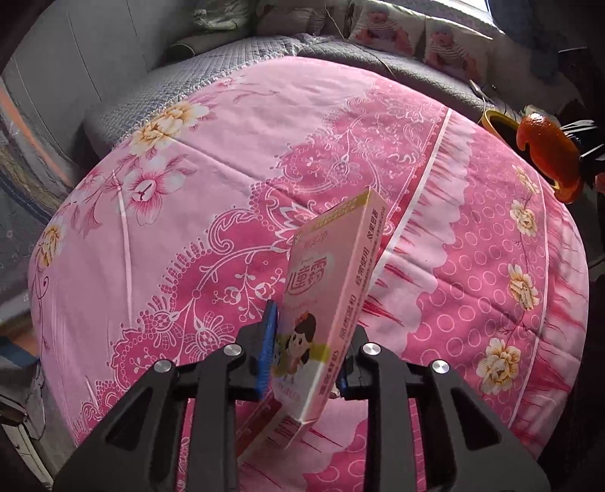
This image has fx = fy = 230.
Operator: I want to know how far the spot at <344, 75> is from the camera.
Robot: The distance from the camera to the spot at <344, 75> is 0.308 meters.
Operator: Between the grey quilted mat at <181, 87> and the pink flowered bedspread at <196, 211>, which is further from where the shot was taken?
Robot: Between the pink flowered bedspread at <196, 211> and the grey quilted mat at <181, 87>, the one lying at greater depth is the grey quilted mat.
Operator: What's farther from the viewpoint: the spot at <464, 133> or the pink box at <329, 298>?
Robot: Of the spot at <464, 133> and the pink box at <329, 298>, the one with the larger depth is the spot at <464, 133>.
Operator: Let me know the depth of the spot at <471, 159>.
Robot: The spot at <471, 159> sits 0.216 meters from the camera.
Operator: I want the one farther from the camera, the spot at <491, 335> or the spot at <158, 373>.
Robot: Of the pair the spot at <491, 335> and the spot at <158, 373>, the one farther out is the spot at <491, 335>.
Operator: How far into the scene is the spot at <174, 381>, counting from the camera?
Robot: The range from the camera to the spot at <174, 381> is 0.062 meters.
